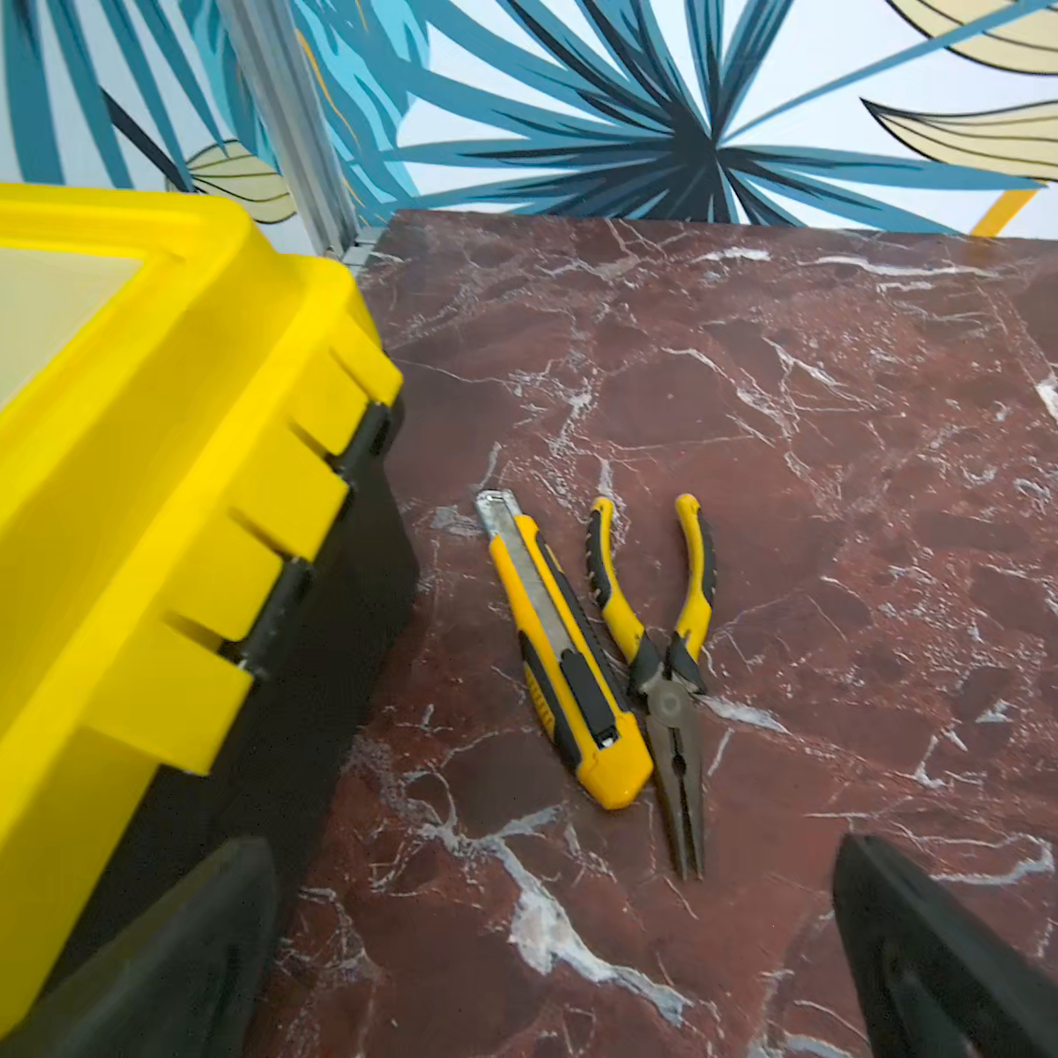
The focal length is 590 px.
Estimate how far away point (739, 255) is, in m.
0.438
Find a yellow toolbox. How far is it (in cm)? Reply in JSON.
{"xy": [55, 413], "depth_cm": 12.2}
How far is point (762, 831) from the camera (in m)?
0.232
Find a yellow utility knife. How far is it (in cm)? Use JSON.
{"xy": [573, 689], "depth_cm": 24.7}
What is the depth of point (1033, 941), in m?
0.208
